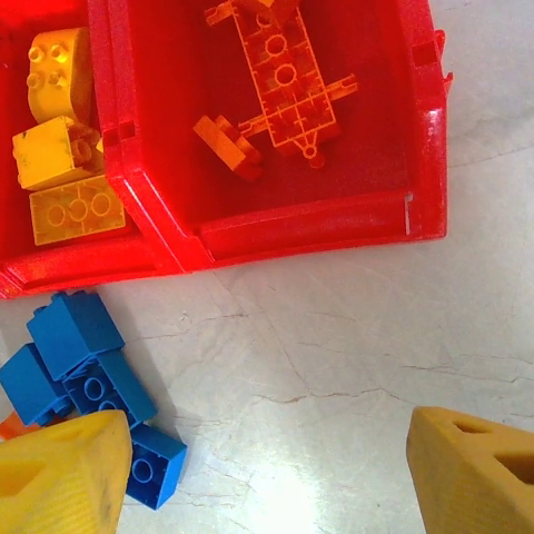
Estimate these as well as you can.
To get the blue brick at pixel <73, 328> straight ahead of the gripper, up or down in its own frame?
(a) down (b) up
(a)

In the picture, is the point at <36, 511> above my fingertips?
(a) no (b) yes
(a)

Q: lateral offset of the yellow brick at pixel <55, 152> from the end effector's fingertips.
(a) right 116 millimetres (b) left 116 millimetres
(b)

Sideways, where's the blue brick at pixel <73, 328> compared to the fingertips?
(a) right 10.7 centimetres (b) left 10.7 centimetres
(b)

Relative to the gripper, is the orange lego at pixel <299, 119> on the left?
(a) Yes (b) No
(b)

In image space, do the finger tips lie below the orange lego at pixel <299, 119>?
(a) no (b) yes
(b)

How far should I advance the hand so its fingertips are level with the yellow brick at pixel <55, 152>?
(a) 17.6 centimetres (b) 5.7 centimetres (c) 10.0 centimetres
(a)

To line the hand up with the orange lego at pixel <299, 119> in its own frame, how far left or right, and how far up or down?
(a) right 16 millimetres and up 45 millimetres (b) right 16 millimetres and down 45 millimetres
(a)

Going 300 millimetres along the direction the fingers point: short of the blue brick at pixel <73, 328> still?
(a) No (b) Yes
(a)

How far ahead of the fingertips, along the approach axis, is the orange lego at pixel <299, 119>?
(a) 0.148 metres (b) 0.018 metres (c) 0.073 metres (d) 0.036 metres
(a)

